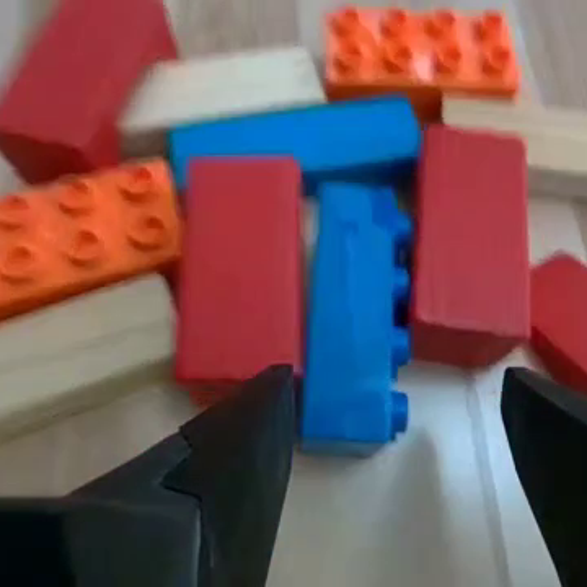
In the eye-in-hand camera, the up/down gap between the gripper's aim and the blue brick at (357,310) is 0.9 cm up.
The TCP must translate sideways to align with the blue brick at (357,310), by 1.0 cm left.
